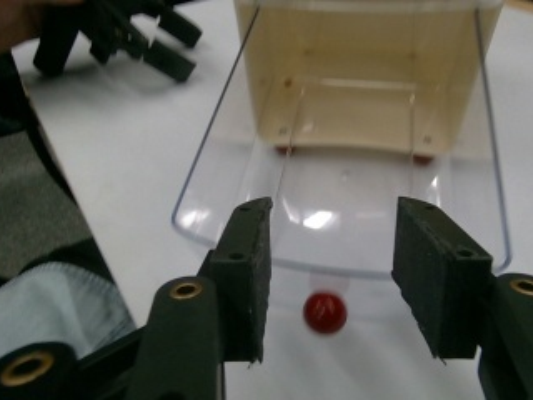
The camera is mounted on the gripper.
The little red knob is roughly 1.7cm across.
